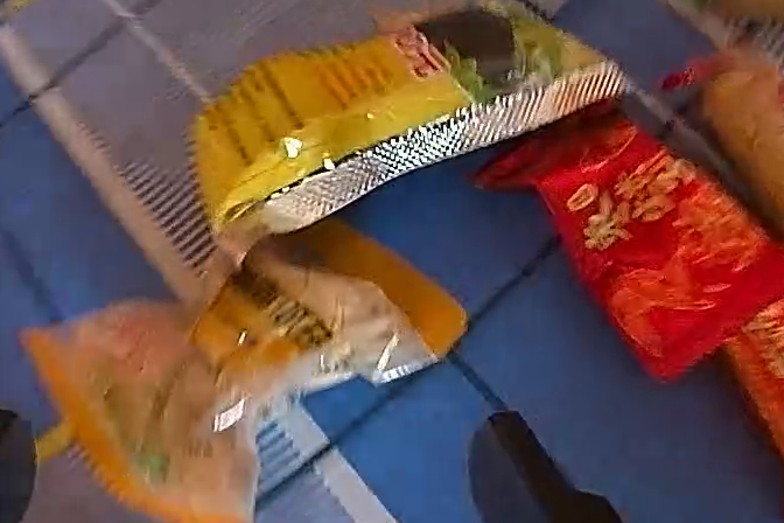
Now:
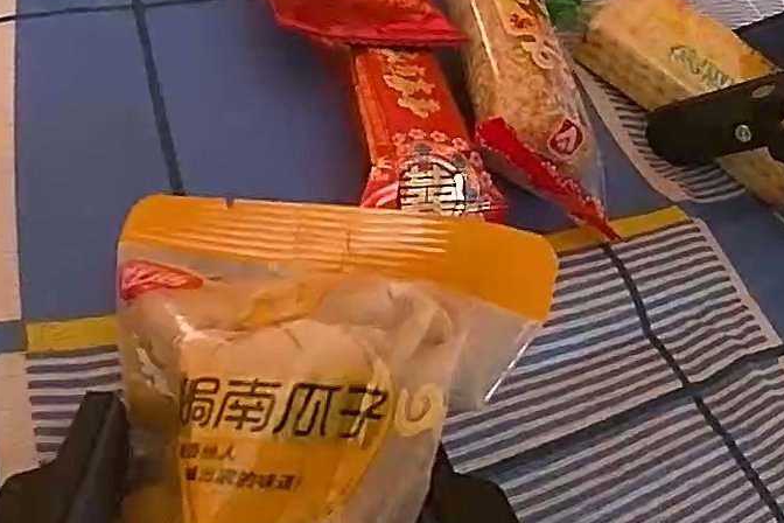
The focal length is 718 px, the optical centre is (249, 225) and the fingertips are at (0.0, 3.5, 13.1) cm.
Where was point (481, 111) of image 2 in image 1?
out of view
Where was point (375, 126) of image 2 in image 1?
[782, 432]
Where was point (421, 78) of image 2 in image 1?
out of view
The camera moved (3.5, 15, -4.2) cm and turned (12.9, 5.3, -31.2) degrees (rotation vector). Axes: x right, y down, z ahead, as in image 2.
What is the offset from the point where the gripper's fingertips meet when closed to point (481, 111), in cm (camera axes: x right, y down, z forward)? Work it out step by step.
Match in image 1: out of view, so can't triangulate
Estimated depth ≈ 16.2 cm
Right of the camera ≈ 5.5 cm
Down from the camera ≈ -2.7 cm
From the fingertips = (right, down, depth) - fingertips = (5.5, -2.7, 16.2) - (0.0, 3.5, 13.1) = (5.5, -6.2, 3.1) cm
Is that point where the fingertips would close? no
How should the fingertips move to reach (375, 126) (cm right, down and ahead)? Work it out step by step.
Match in image 1: (782, 432)
Lens distortion: too large to triangulate
Estimated depth ≈ 15.7 cm
Right of the camera = (x - centre x) × depth / focal length = (375 - 249) × 15.7 / 718 = 2.8 cm
Down from the camera = (y - centre y) × depth / focal length = (126 - 225) × 15.7 / 718 = -2.2 cm
From the fingertips = (right, down, depth) - fingertips = (2.8, -2.2, 15.7) - (0.0, 3.5, 13.1) = (2.8, -5.7, 2.6) cm
Is that point where the fingertips would close? no
